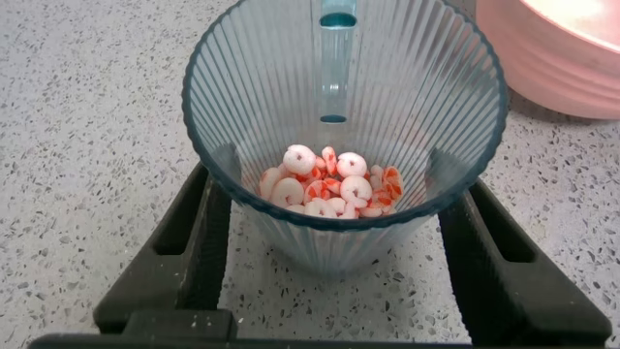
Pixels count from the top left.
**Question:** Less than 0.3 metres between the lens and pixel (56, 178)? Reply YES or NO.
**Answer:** YES.

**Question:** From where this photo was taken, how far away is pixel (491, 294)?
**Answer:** 0.077 metres.

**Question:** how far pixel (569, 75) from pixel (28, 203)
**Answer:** 0.311 metres.

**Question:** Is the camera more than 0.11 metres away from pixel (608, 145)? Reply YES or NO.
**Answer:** YES.

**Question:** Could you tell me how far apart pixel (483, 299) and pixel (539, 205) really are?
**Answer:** 0.127 metres.

